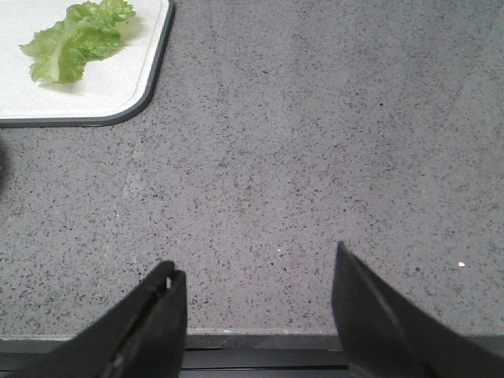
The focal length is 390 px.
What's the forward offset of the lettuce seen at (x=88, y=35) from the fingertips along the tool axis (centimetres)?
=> 37.0 cm.
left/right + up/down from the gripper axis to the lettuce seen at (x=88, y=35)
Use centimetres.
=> Left by 18.7 cm, up by 6.8 cm.
